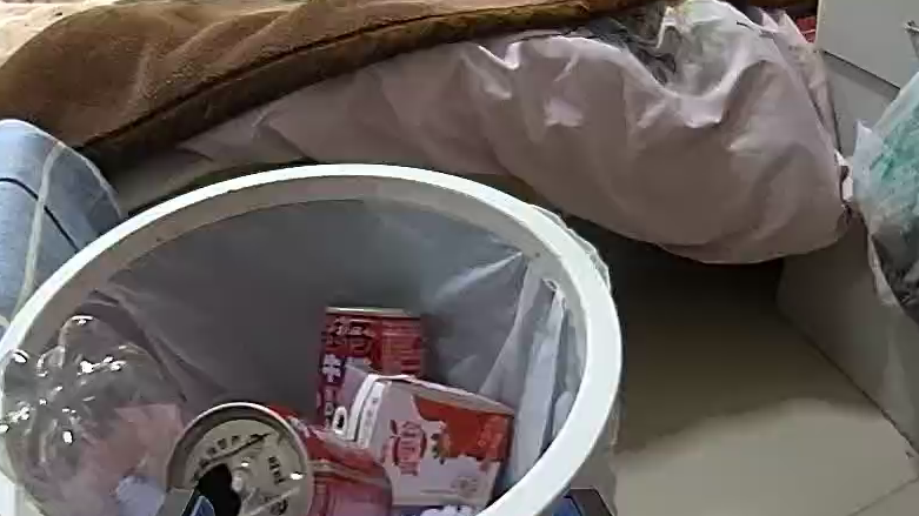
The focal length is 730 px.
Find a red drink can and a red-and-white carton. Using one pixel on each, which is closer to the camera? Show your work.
Red drink can: pixel (290, 477), depth ≈ 20.3 cm
Red-and-white carton: pixel (443, 436), depth ≈ 30.1 cm
Comparison: 20.3 < 30.1
Answer: red drink can
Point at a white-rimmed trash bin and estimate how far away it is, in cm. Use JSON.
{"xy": [601, 289], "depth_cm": 25.8}
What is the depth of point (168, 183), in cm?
68.0
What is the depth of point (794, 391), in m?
0.85
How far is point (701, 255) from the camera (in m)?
0.81
